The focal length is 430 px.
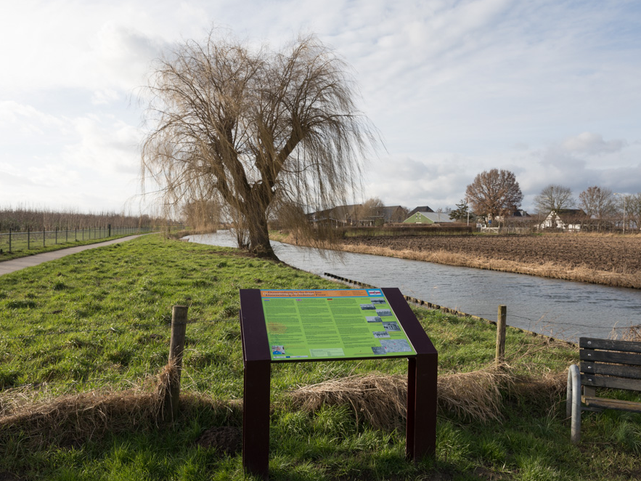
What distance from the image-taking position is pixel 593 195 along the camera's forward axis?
79.4 metres

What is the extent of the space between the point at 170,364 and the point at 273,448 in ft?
3.55

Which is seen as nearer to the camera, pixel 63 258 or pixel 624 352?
pixel 624 352

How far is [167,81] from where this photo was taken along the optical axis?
56.2 feet

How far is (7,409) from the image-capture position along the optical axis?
3549mm

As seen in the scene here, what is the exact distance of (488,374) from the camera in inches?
179

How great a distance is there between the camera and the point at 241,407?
12.8 feet

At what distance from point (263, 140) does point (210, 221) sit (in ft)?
12.6

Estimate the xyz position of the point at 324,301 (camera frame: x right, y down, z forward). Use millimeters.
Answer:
(35, 502, 3577)

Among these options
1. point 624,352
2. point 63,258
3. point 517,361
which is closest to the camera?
point 624,352

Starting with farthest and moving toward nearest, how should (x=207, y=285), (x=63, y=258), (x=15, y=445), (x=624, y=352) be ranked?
1. (x=63, y=258)
2. (x=207, y=285)
3. (x=624, y=352)
4. (x=15, y=445)

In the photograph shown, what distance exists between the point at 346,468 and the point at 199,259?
612 inches

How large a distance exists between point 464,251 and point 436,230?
2845 centimetres

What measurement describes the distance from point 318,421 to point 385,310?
3.73 feet

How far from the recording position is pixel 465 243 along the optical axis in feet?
119

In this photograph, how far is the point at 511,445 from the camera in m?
3.70

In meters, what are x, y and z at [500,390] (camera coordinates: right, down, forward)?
(1.89, 1.57, 4.53)

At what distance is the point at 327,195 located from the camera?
639 inches

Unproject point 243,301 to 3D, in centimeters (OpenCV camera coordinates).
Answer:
(-61, 48, 339)

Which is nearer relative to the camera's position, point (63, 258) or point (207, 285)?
point (207, 285)

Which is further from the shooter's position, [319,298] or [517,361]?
[517,361]

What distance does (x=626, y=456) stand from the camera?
3585mm

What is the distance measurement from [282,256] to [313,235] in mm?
8002
